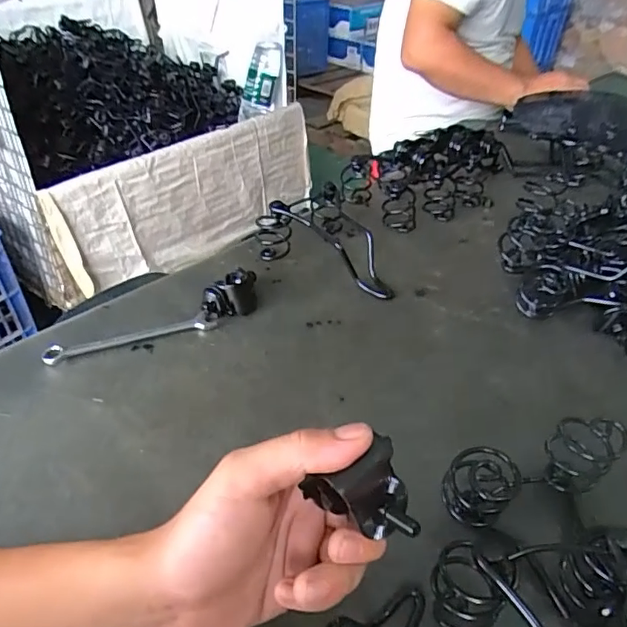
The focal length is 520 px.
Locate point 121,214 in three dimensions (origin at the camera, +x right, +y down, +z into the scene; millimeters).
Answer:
(-516, -260, 1434)

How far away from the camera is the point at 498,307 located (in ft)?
1.900

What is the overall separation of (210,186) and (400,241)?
105.9 cm

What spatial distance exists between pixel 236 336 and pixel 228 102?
150.3cm

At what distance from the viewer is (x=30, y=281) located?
5.128ft

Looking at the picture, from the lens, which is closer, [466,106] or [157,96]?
[466,106]

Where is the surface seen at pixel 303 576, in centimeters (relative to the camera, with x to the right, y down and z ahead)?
(-0.4, 12.0, 22.7)

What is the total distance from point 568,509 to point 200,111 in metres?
1.687

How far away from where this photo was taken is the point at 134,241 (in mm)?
1490

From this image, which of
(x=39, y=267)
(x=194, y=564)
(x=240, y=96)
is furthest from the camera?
(x=240, y=96)

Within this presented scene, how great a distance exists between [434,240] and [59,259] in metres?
1.077

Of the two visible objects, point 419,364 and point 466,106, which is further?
point 466,106

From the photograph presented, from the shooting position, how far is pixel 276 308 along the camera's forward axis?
1.869ft

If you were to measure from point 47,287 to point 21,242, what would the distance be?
14.2 centimetres

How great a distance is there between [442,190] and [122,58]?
56.10 inches

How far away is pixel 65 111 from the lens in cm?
142.7

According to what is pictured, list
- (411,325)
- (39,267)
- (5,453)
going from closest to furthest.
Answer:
(5,453) → (411,325) → (39,267)

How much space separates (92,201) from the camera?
1363mm

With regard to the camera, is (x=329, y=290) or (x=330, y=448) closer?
(x=330, y=448)

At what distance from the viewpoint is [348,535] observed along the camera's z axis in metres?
0.240

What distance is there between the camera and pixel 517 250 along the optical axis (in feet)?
1.787

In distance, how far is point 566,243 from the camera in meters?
0.582

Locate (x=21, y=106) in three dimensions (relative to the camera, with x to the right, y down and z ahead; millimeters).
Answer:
(-753, -526, 1403)
